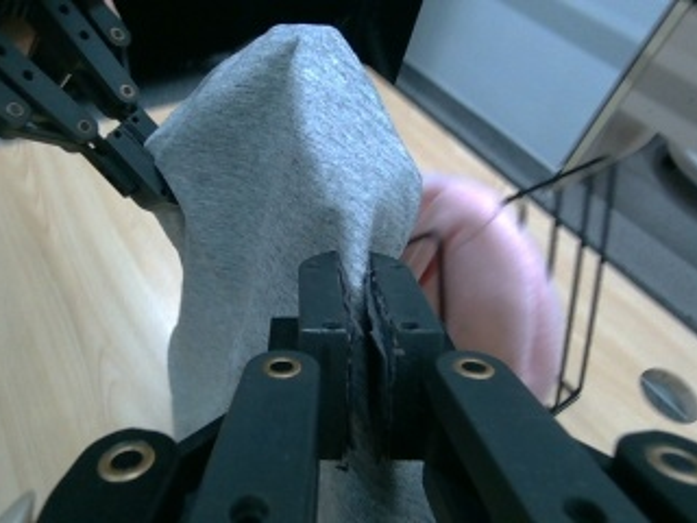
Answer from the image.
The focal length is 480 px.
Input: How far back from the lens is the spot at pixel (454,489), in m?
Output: Roughly 0.064 m.
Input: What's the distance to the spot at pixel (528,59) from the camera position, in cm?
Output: Roughly 146.3 cm.
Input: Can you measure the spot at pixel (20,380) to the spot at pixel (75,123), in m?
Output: Roughly 0.250 m.
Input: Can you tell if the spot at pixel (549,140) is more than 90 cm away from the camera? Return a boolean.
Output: True
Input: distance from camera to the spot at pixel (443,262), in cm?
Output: Roughly 24.1 cm.
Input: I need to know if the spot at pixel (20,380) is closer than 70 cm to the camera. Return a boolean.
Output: True
